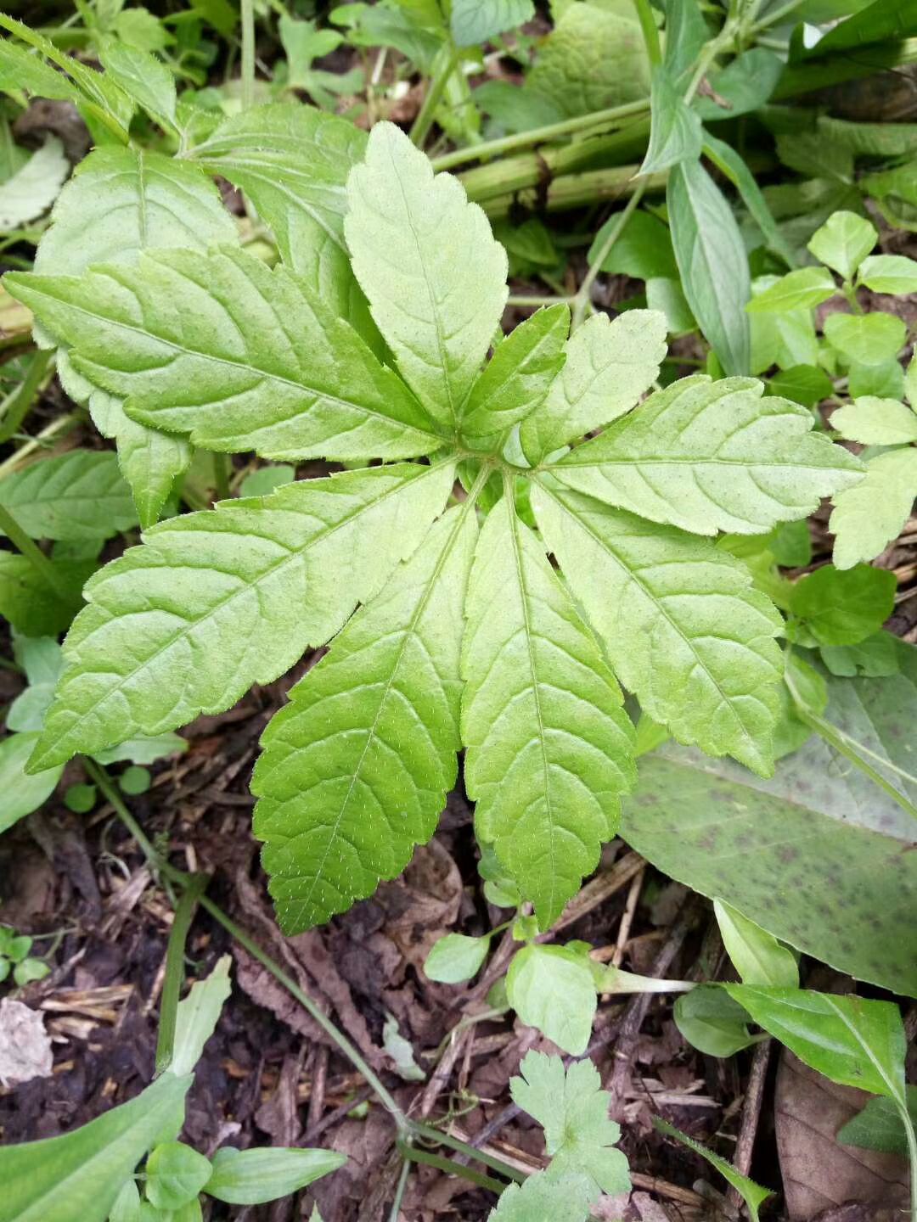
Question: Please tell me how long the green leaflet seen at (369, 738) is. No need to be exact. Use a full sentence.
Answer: The longest measurement of the green leaflet seen at (369, 738) is around 0.08 m.

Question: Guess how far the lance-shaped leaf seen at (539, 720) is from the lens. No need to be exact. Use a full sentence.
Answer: The lance-shaped leaf seen at (539, 720) is at a depth of 0.18 m.

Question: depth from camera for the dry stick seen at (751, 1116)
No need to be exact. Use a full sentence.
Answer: From the viewpoint of this photo, the dry stick seen at (751, 1116) is 0.21 m away.

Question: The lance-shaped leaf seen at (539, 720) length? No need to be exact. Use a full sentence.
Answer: The object referred to as the lance-shaped leaf seen at (539, 720) is roughly 0.07 m long.

